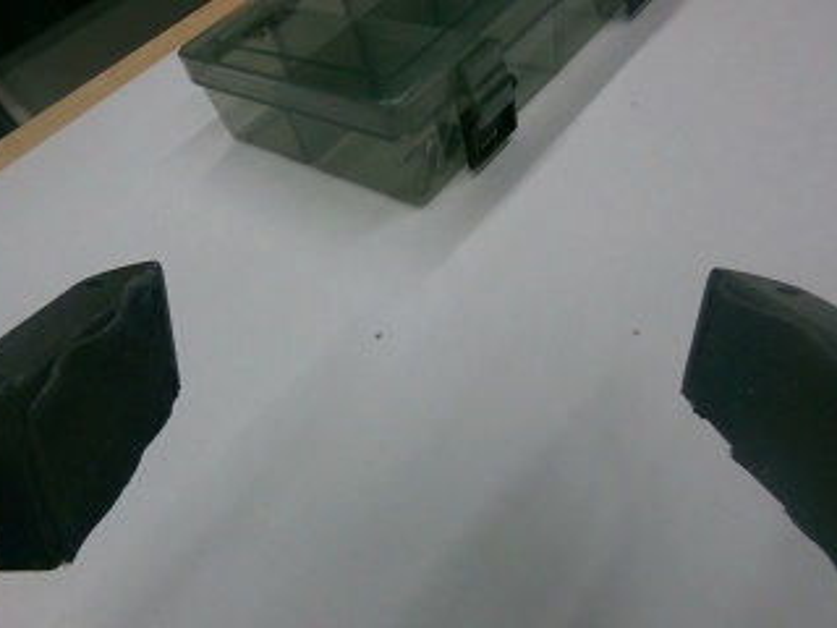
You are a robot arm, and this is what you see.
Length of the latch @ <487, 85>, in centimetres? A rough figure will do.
4

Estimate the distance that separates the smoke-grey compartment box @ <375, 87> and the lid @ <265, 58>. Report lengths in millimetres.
70

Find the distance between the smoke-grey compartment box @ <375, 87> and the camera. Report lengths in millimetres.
189

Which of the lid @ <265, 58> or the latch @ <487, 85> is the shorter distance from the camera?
latch

